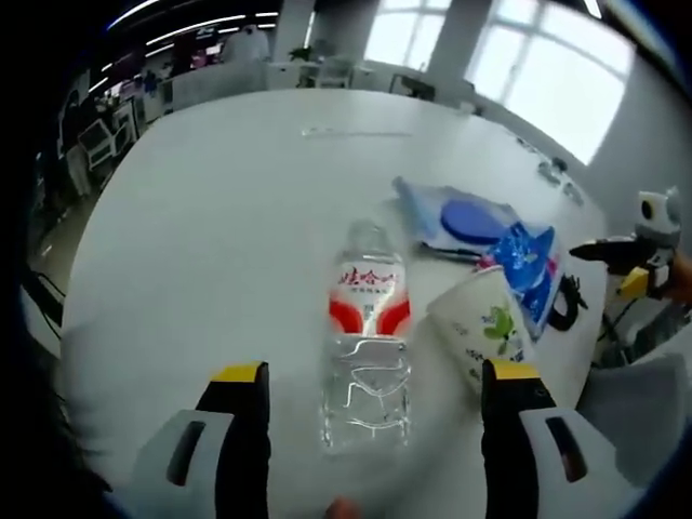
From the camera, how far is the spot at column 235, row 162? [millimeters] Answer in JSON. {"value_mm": 279}
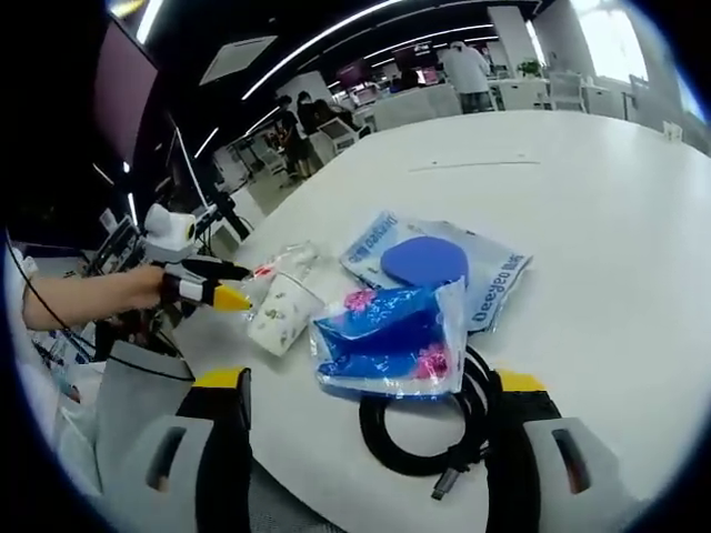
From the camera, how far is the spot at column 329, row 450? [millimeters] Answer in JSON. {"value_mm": 155}
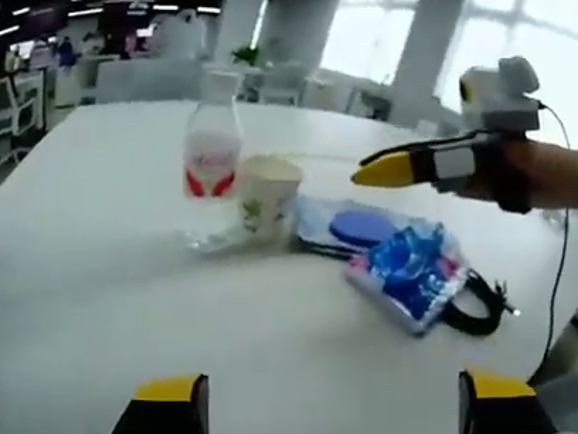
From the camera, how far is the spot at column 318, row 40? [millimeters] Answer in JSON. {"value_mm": 4233}
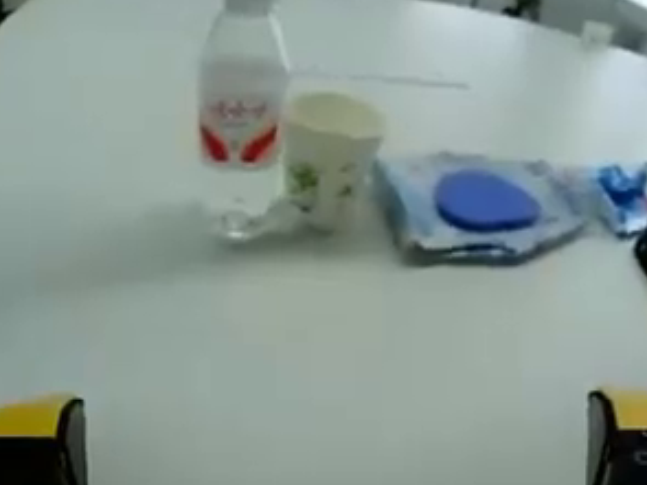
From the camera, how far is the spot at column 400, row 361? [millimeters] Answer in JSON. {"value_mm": 265}
